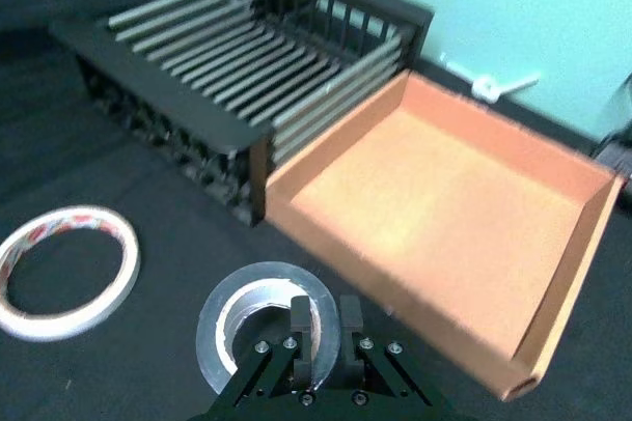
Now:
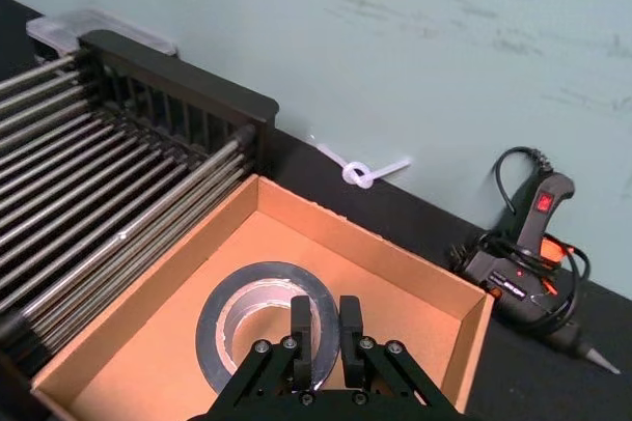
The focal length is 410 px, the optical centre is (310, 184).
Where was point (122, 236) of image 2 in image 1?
[326, 90]
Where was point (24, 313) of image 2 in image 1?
[273, 124]
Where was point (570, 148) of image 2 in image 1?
out of view
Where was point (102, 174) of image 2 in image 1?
[271, 68]
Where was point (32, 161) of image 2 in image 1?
[215, 54]
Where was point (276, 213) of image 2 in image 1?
[417, 109]
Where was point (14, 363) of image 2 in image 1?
[261, 160]
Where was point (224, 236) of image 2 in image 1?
[376, 122]
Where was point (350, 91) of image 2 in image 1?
[491, 9]
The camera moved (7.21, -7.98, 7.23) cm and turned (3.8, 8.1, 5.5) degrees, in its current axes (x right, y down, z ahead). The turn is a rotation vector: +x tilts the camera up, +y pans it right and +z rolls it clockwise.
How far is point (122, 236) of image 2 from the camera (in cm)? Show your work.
Match in image 1: (326, 90)
Lens distortion: small
Without the rotation = (326, 90) rotated by (-3.8, -8.1, -5.5) degrees = (260, 119)
Shift in x = 260 - 122 = 138 px
Pixels from centre = 260 - 310 = -50 px
Depth = (focal length · move right - pixels from centre · move ahead) / shift = (410 · 7.21 - (-50) · 7.23) / 138 = (2956.1 - (-361.5)) / 138 = 3317.6 / 138 = 24.0 cm
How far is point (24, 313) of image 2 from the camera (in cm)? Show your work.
Match in image 1: (273, 124)
Lens distortion: small
Without the rotation = (273, 124) rotated by (-3.8, -8.1, -5.5) degrees = (210, 157)
Shift in x = 210 - 24 = 186 px
Pixels from centre = 210 - 310 = -100 px
Depth = (focal length · move right - pixels from centre · move ahead) / shift = (410 · 7.21 - (-100) · 7.23) / 186 = (2956.1 - (-723)) / 186 = 3679.1 / 186 = 19.8 cm
